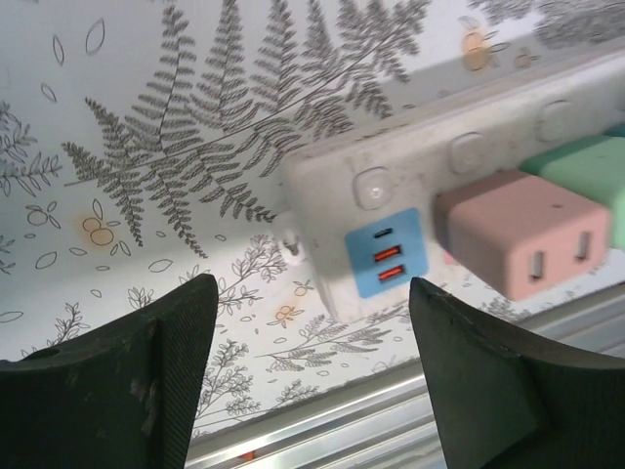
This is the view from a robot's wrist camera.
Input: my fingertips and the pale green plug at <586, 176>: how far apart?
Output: Around 10.6 cm, I'd say.
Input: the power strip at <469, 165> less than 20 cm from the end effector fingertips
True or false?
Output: true
